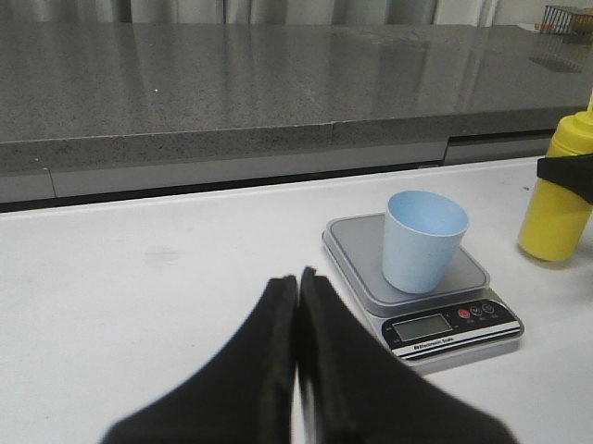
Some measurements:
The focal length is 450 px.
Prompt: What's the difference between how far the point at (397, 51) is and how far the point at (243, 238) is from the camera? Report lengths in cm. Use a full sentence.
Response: With the point at (243, 238) set to zero depth, the point at (397, 51) sits at 45.8 centimeters.

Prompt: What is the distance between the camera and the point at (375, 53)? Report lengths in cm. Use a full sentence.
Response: In camera coordinates, the point at (375, 53) has a depth of 99.8 centimeters.

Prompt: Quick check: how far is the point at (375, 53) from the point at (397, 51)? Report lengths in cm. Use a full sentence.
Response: The segment joining the point at (375, 53) and the point at (397, 51) has a length of 6.2 centimeters.

